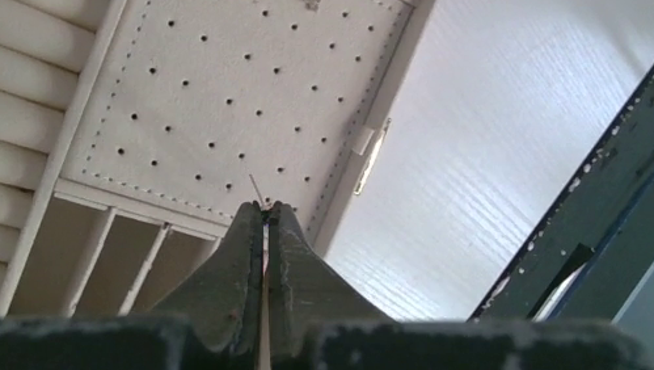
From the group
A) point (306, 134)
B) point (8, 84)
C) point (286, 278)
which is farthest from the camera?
point (306, 134)

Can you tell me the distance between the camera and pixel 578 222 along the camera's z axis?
0.413 m

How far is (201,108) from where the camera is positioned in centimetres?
18.7

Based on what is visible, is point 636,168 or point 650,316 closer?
point 636,168

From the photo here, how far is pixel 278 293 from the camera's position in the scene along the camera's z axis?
0.288 feet

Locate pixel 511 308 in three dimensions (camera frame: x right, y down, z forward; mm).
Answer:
(125, 84, 404)

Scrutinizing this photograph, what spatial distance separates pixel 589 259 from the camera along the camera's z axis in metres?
0.427

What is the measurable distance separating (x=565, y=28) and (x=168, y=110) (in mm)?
278

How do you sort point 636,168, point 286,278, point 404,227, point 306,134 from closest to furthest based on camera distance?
1. point 286,278
2. point 306,134
3. point 404,227
4. point 636,168

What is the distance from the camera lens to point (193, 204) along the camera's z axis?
19.4 cm

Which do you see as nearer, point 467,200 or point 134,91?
point 134,91

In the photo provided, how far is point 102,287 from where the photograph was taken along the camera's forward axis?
0.635ft

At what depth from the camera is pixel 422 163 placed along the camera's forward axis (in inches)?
13.20

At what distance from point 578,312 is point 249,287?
40.5cm

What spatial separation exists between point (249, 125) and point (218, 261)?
4.06 inches

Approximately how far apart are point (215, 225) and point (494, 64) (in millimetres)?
216

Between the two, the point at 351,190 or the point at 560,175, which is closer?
the point at 351,190

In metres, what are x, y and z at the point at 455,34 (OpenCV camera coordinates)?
(0.072, -0.085, 0.322)

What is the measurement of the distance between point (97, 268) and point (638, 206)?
0.393m

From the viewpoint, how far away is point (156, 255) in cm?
19.5

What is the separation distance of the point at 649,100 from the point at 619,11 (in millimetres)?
76

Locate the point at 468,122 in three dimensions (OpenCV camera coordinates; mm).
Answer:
(83, -38, 343)

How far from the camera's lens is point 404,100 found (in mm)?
317
